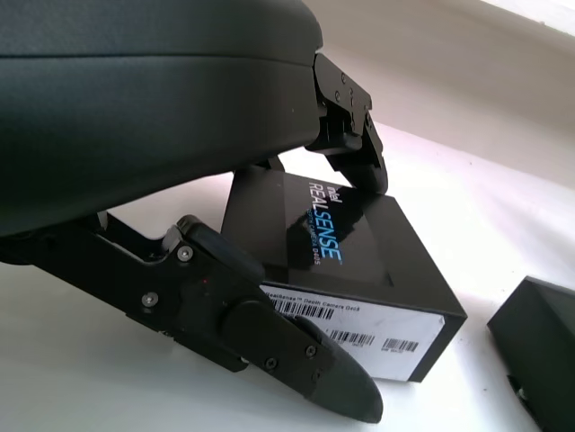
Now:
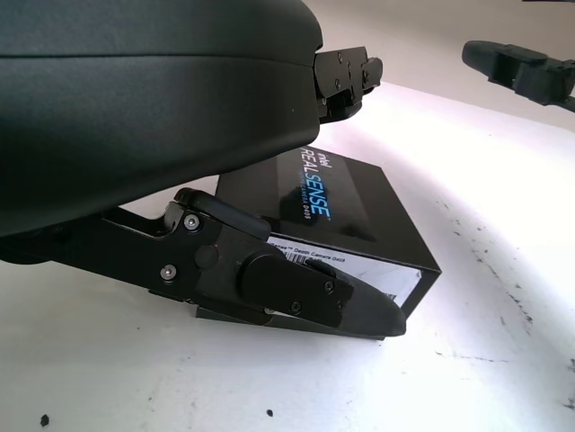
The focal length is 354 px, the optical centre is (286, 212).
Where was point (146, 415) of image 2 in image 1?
out of view
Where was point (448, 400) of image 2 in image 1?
out of view
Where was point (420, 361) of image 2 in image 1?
out of view
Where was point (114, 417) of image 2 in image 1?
out of view
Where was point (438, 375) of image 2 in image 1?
out of view
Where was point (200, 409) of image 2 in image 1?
out of view
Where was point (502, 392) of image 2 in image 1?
out of view
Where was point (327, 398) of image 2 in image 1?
out of view
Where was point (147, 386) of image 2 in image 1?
out of view
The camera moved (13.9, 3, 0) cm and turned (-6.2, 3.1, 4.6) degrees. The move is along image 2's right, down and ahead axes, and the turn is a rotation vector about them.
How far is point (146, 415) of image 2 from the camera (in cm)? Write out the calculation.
Match in image 1: out of view, so can't triangulate
Depth by eye ≈ 11.7 cm
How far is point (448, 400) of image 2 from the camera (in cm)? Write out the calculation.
Match in image 1: out of view, so can't triangulate
Depth by eye ≈ 15.1 cm
